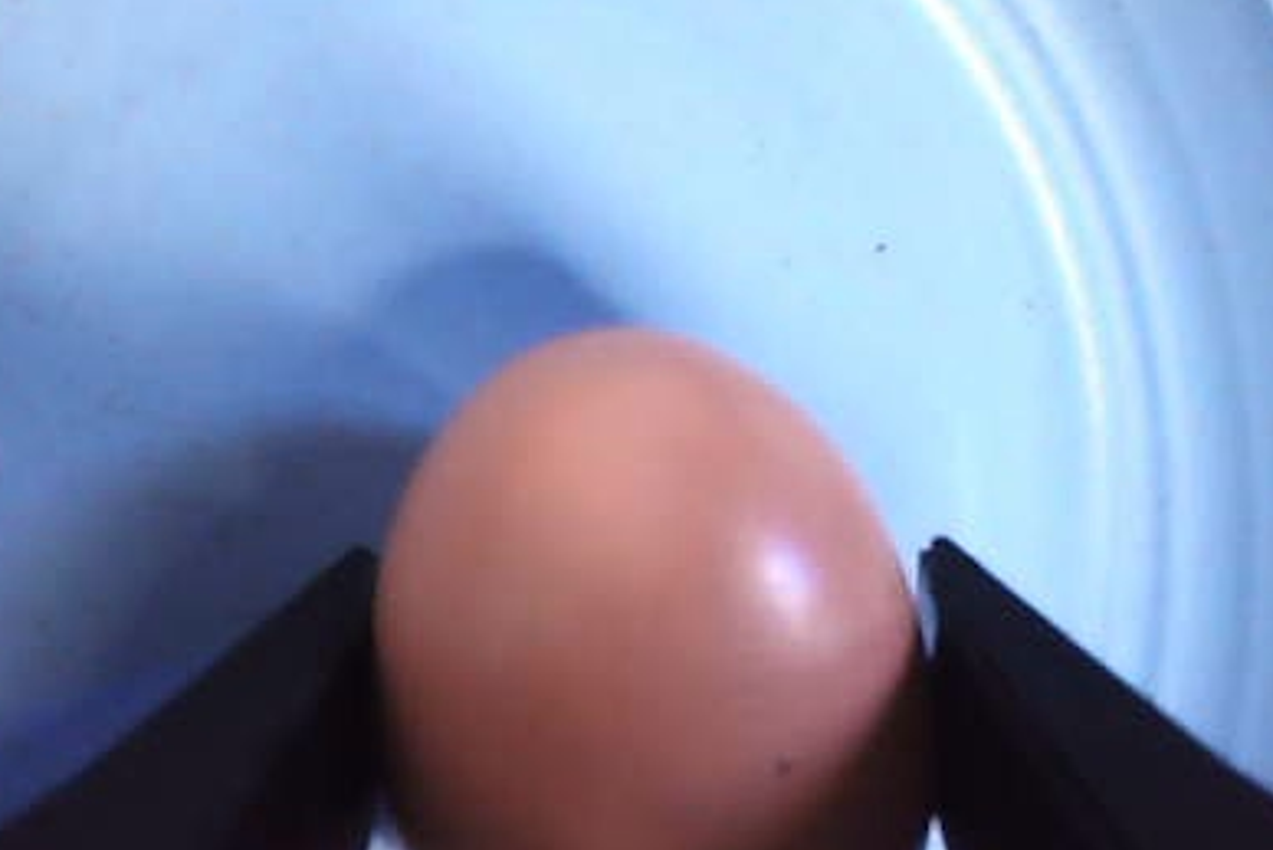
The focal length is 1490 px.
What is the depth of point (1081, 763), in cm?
8.8
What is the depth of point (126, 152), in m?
0.119
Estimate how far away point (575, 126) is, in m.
0.140
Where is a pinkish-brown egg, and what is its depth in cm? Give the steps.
Position in the image: (651, 621)
Edges: (382, 671), (920, 671)
Span in pixels = 920 - 382 = 538 px
Actual span ~ 3.8 cm
Depth = focal length * actual span / span in pixels = 1490 * 3.8 / 538 = 10.5 cm
